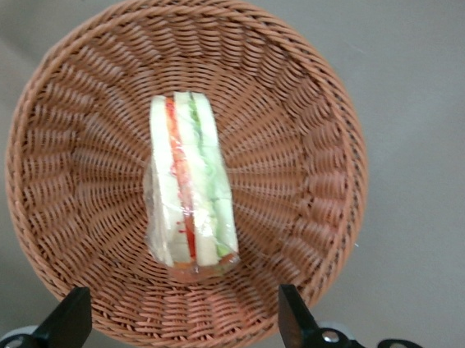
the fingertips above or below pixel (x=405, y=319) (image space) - above
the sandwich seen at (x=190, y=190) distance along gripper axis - 54 millimeters
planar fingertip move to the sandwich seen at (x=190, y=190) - right 2 millimeters; up 33 millimeters
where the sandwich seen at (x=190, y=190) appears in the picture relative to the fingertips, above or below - above
